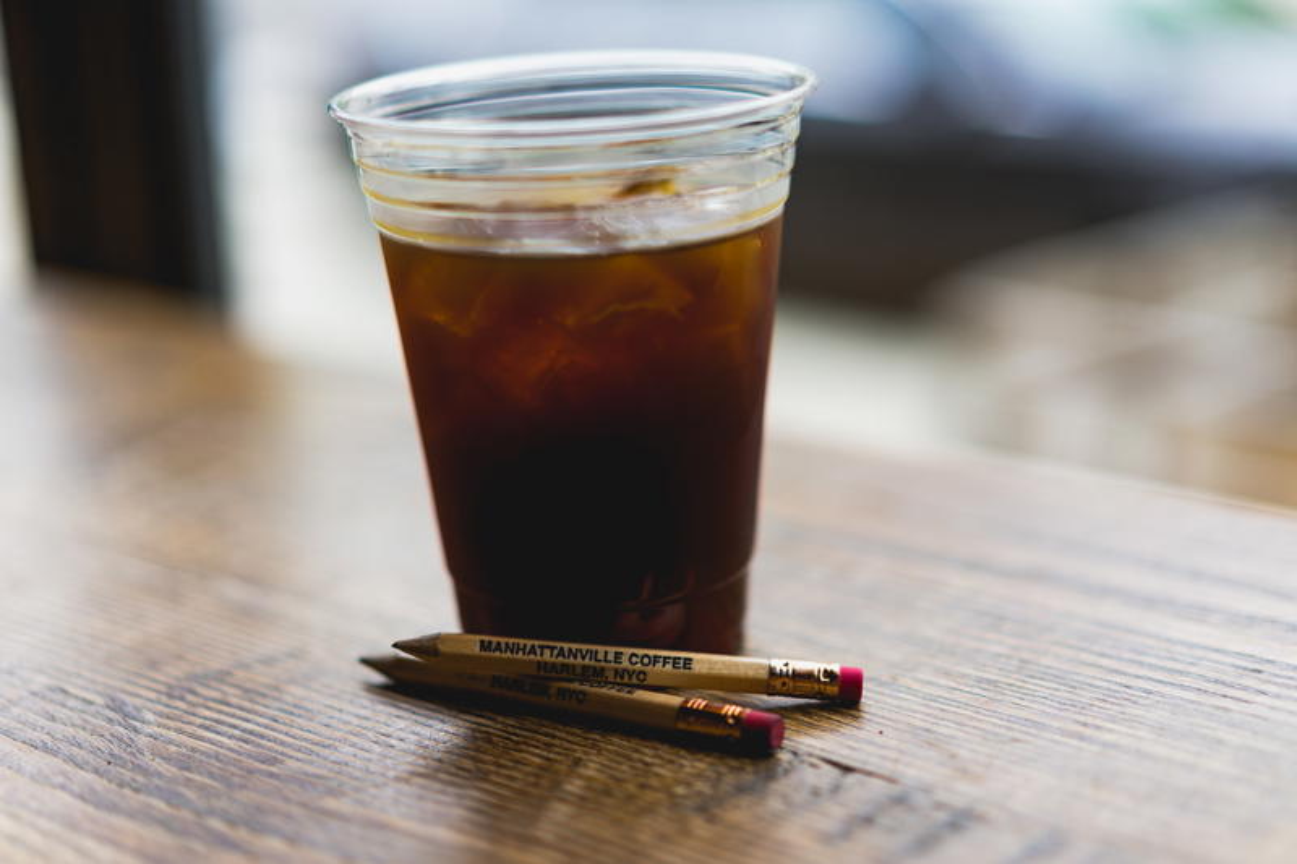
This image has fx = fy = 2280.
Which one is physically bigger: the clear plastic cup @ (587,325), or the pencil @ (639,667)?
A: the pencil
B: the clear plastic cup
B
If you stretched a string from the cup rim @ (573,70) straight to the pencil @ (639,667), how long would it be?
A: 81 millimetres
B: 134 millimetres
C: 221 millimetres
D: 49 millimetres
B
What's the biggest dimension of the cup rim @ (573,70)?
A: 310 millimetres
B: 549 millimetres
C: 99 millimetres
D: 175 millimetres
C
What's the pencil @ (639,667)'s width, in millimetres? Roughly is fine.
7 millimetres
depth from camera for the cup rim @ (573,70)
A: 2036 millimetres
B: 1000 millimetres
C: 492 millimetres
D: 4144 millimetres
C
